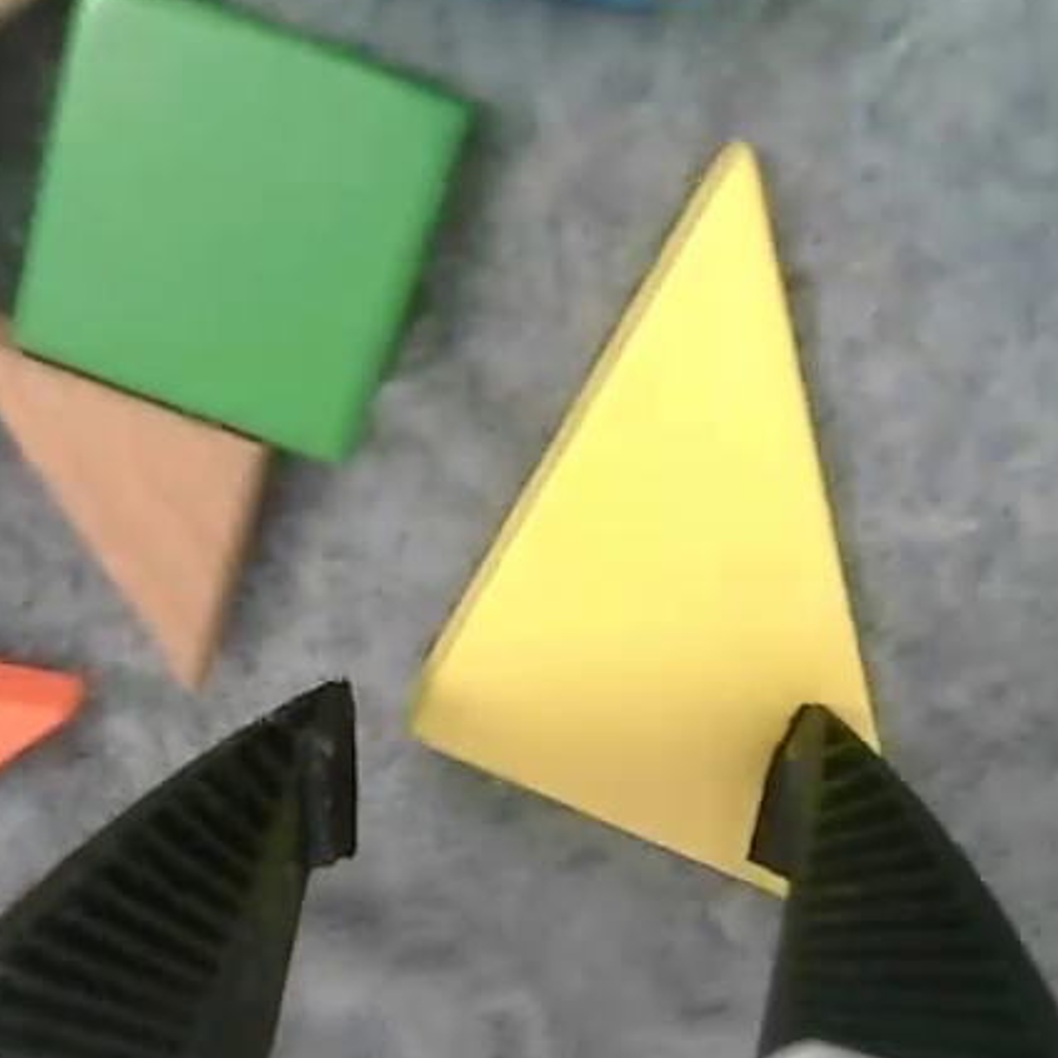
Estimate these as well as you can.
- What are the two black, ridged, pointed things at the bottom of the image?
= Gripper fingers
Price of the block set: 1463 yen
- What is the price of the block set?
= 1463 yen
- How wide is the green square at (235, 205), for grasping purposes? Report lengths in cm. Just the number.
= 3.7
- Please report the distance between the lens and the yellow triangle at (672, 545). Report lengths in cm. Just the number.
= 12.7
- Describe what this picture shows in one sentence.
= Two black ridged gripper fingers are held above a mottled gray surface with several flat colored shapes on it, including a yellow triangle, a green four-sided block and a wood-toned triangle.
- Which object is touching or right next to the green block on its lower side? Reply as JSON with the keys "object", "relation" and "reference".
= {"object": "wood-toned triangle", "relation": "next to", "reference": "green block"}
